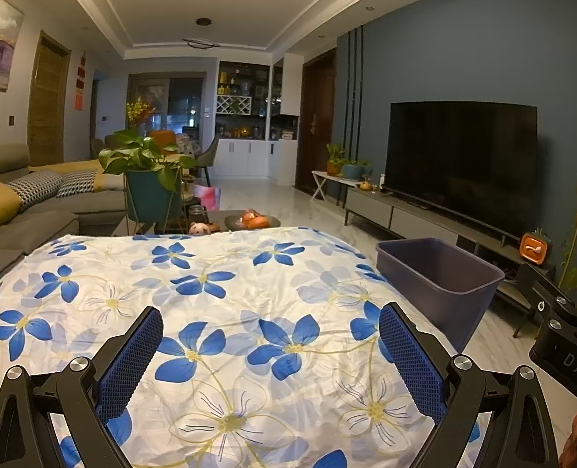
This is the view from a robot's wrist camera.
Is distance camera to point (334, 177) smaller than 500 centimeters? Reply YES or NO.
YES

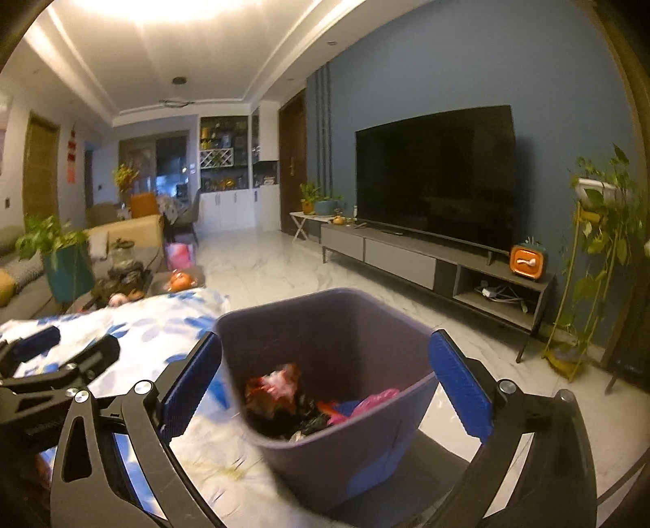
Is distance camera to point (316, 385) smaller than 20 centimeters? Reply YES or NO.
NO

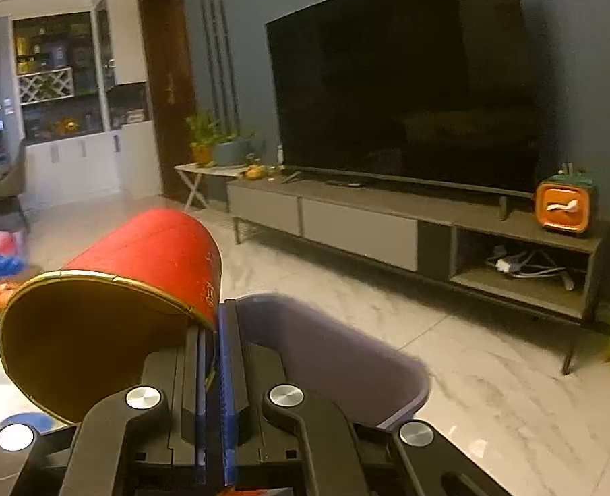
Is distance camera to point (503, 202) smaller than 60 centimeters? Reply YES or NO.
NO

